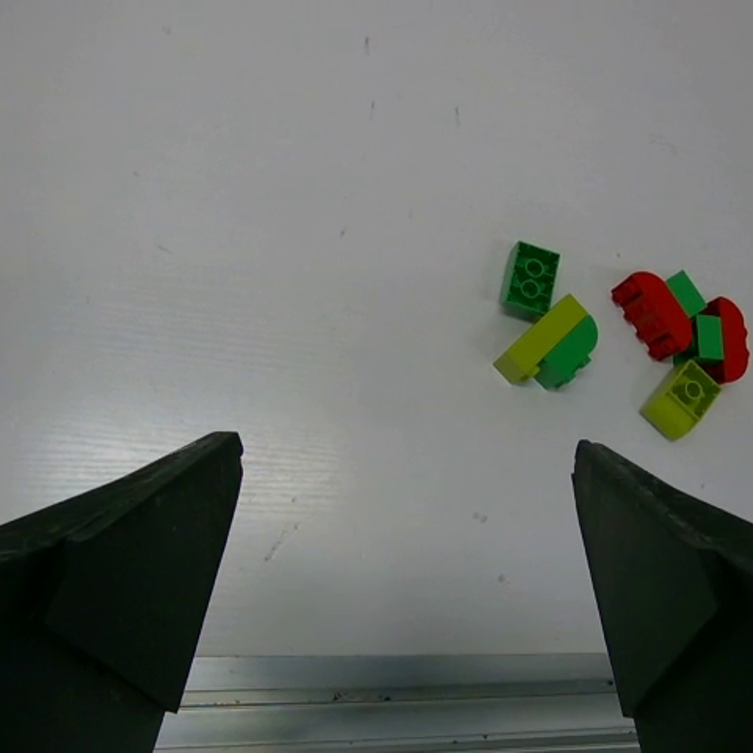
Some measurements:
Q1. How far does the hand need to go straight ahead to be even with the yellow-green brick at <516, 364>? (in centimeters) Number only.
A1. 17.9

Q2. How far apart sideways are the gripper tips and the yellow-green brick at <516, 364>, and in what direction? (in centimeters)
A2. right: 6.1

